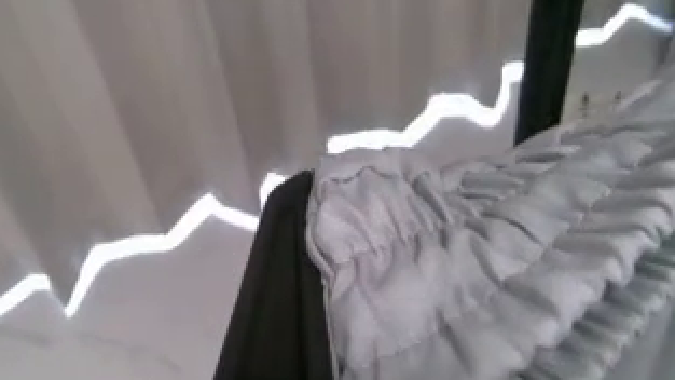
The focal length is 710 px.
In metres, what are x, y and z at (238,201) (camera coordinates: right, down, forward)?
(-0.210, 0.027, 1.464)

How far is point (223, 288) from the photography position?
1.334 metres

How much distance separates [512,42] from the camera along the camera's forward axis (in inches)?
64.68

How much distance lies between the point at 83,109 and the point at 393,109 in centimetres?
69.0

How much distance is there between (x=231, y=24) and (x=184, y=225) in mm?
437

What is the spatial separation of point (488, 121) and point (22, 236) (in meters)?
1.038

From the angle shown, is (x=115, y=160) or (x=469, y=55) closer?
(x=115, y=160)

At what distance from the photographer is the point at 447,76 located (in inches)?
63.90

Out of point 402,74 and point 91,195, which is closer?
point 91,195

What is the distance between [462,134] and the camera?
161.6cm

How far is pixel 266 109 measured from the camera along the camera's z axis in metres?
1.371

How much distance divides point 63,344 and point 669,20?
1592 mm

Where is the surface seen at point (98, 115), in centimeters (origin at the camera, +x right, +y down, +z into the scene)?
(-42.1, -13.1, 119.6)

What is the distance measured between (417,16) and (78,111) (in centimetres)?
70.8

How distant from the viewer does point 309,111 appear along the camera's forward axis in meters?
1.413

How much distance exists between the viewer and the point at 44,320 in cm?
130.5

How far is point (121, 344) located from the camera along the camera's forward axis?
1258 millimetres

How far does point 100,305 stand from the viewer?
4.342ft

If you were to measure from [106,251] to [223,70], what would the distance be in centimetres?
44.5

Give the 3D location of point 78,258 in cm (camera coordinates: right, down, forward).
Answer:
(-51.2, 13.5, 133.3)
